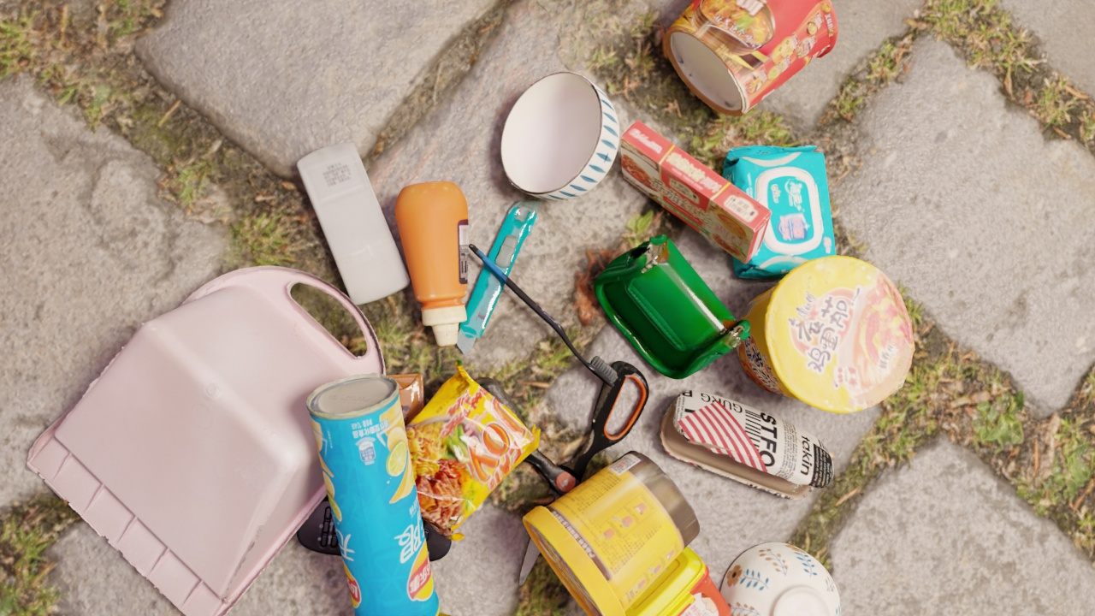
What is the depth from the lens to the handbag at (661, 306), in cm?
71.3
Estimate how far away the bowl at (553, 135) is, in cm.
73.3
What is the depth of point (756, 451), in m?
0.714
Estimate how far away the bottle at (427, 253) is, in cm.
71.9
